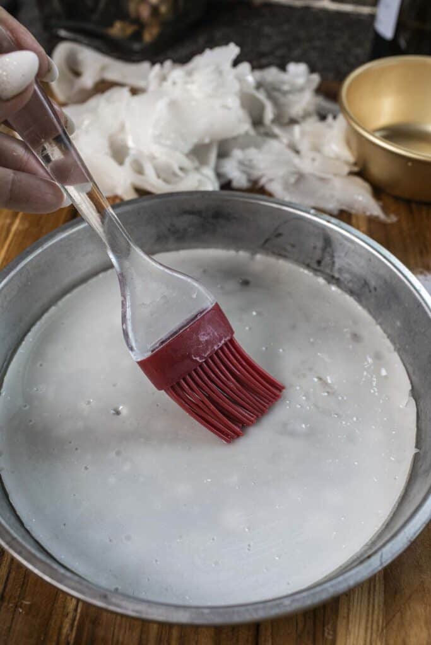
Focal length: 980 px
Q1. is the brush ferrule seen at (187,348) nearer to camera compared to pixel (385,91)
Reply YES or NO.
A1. YES

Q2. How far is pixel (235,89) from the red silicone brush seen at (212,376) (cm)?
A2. roughly 19.5 cm

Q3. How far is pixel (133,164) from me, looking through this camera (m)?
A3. roughly 0.505 m

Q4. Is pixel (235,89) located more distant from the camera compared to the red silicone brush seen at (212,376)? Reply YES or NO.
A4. YES

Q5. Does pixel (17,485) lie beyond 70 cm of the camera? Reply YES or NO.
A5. NO

